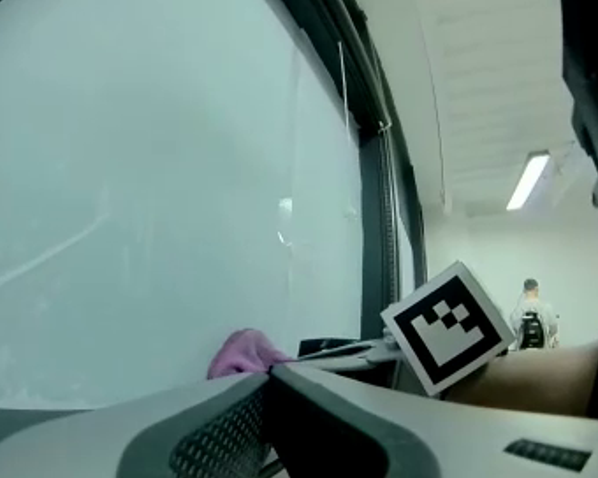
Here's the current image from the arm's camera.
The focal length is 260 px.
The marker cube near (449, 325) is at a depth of 0.161m.
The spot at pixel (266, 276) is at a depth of 0.322m.
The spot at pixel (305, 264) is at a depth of 0.420m.
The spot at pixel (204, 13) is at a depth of 0.266m.
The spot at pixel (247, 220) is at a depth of 0.301m.
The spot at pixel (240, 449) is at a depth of 0.079m.
